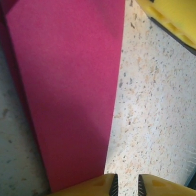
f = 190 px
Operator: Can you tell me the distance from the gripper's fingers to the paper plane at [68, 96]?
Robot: 5.3 centimeters
